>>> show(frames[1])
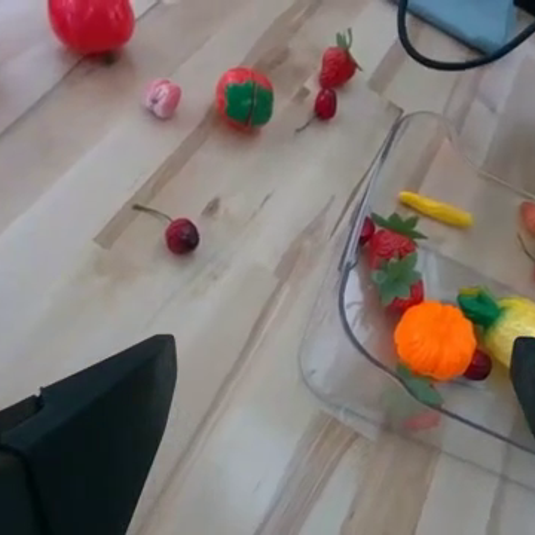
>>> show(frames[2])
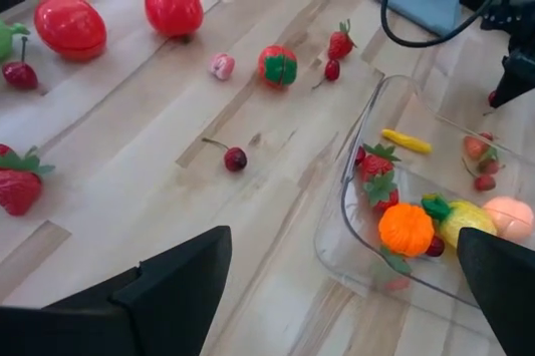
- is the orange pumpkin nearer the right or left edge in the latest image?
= right
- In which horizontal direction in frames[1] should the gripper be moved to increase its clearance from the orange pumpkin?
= left
